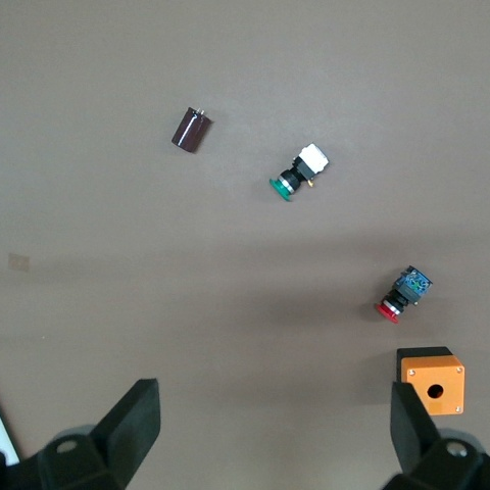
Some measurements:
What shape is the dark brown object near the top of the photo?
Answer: A cylinder
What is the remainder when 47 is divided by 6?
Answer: The remainder is 5, because 6 times 7 is 42.
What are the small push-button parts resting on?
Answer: A plain greyish-beige surface
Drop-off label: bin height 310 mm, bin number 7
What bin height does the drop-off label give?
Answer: 310 mm
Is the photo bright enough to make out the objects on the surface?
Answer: Yes, the lighting is bright enough to see the objects clearly.
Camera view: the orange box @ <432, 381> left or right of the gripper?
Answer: Right.
